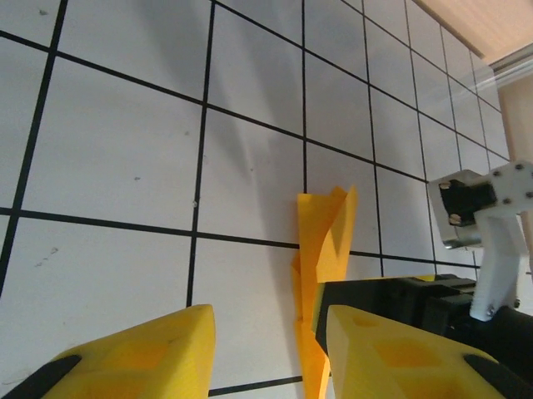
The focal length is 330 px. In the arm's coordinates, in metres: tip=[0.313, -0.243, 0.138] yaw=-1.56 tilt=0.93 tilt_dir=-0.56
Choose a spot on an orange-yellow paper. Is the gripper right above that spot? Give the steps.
Orange-yellow paper: at (326, 216)
Spot straight below the gripper: (140, 307)
Offset right in the image ≈ 0.148 m
Offset up in the image ≈ 0.074 m
Image right, in the arm's axes = (cos(yaw), sin(yaw)) = (cos(-1.56), sin(-1.56)) = (0.011, -1.000)
Image up, in the arm's axes = (-sin(yaw), cos(yaw)) = (1.000, 0.011)
Move = offset right × image right + offset up × image up = 0.148 × (0.011, -1.000) + 0.074 × (1.000, 0.011) = (0.076, -0.147) m
Goal = tip + move = (0.313, -0.243) + (0.076, -0.147) = (0.389, -0.390) m
Distance to move = √(0.076² + (-0.147)²) = 0.165 m
Lined up (within 0.02 m)? 0.165 ≥ 0.02, so no
